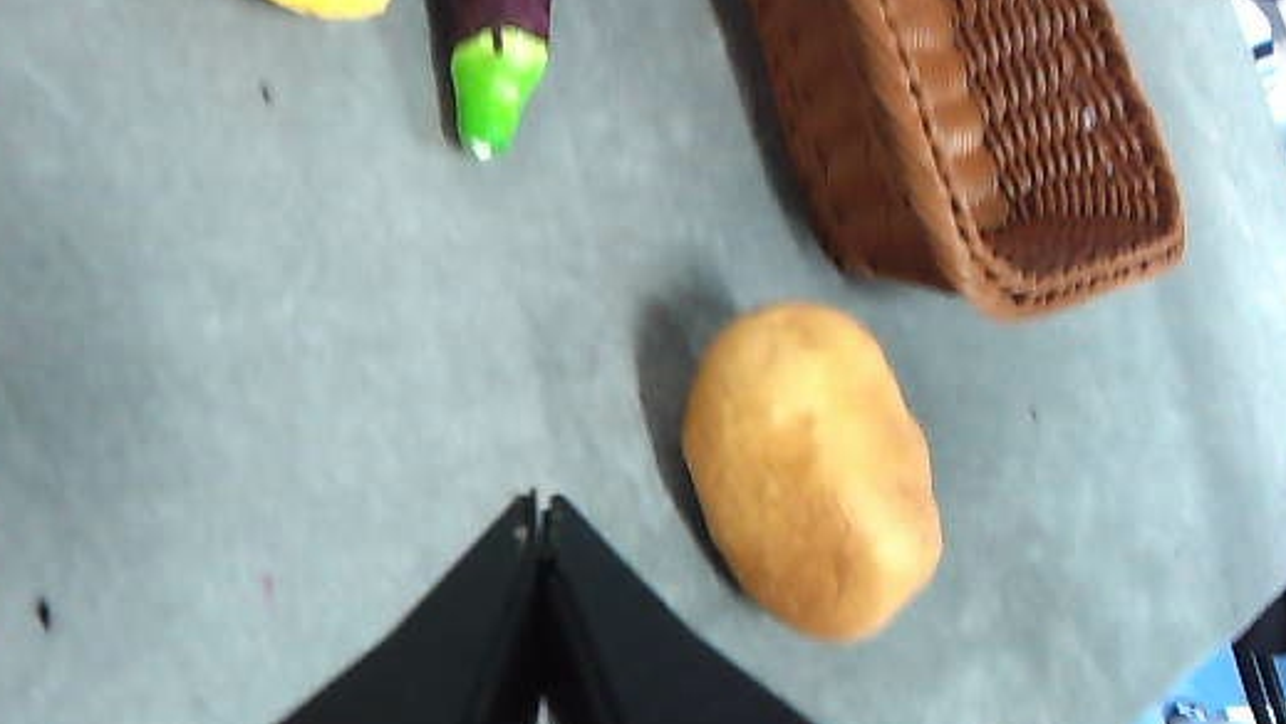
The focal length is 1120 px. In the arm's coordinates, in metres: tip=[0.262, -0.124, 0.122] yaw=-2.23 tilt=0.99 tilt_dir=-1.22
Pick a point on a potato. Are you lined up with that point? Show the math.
Potato: pixel (811, 472)
Going straight down, the gripper lands at: (176, 641)
Error right in the picture ~ 0.138 m
Error up in the picture ~ 0.047 m
Picture right, in the arm's axes = (cos(yaw), sin(yaw)) = (cos(-2.23), sin(-2.23)) = (-0.612, -0.790)
Picture up, in the arm's axes = (-sin(yaw), cos(yaw)) = (0.790, -0.612)
Move = error right * picture right + error up * picture up = 0.138 * (-0.612, -0.790) + 0.047 * (0.790, -0.612) = (-0.047, -0.138) m
Goal = tip + move = (0.262, -0.124) + (-0.047, -0.138) = (0.215, -0.262) m
Length of the move = sqrt((-0.047)**2 + (-0.138)**2) = 0.146 m
Lined up (within 0.02 m)? 0.146 >= 0.02, so no
